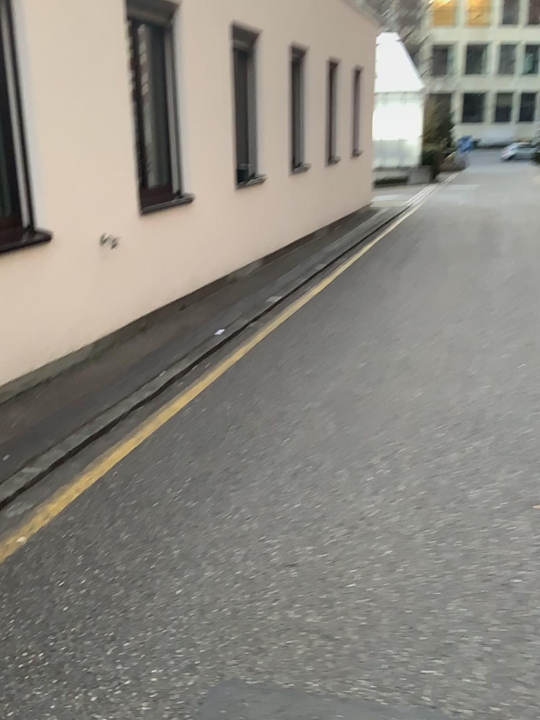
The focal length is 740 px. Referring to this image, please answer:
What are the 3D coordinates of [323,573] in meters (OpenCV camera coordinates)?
(0.21, 0.82, 2.85)

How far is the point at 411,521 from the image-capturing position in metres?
3.23

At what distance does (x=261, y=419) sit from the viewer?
14.7 ft

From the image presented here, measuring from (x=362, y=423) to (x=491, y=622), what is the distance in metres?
1.93

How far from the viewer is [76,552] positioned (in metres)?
3.05

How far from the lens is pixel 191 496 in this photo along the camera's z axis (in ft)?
11.6

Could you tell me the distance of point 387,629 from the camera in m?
2.50

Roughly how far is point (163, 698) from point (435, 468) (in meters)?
1.96

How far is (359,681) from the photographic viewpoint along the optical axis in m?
2.25

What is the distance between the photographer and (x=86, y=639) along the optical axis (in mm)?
2490

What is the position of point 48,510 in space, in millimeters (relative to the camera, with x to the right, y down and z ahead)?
(-1020, 692, 3420)

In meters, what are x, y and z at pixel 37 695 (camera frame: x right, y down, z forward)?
(-0.70, 1.01, 2.24)

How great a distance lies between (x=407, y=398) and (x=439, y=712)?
2.75m

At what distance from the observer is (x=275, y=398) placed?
483 centimetres

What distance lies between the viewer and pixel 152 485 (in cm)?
366

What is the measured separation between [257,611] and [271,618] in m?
0.07
